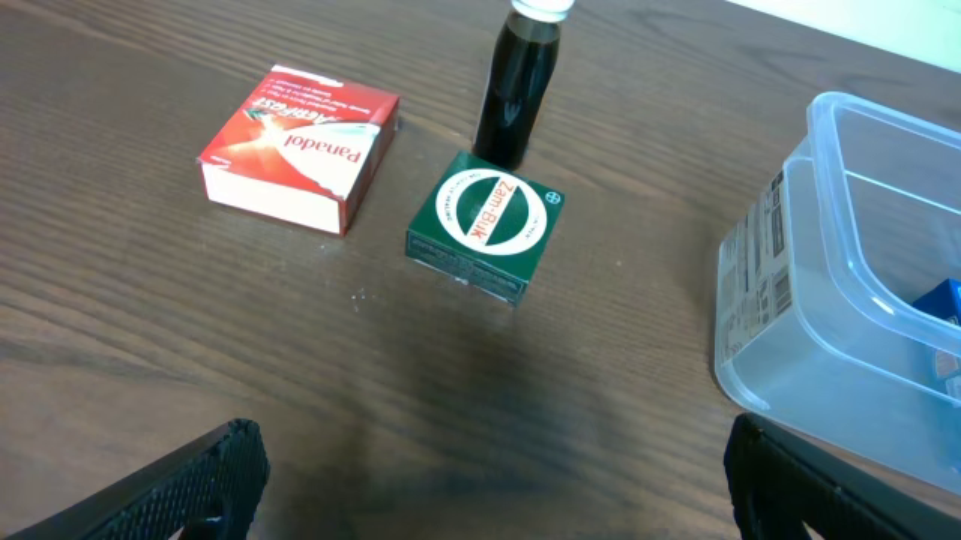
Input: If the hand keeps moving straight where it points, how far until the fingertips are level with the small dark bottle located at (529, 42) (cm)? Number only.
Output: 18.7
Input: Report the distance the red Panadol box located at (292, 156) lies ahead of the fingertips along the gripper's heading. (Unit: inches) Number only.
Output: 6.4
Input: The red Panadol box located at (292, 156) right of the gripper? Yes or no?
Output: no
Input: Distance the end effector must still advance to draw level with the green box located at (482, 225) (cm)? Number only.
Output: 15.1
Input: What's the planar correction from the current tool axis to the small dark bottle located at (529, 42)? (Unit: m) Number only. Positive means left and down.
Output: (-0.022, -0.068)
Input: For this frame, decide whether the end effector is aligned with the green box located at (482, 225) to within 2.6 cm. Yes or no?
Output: yes
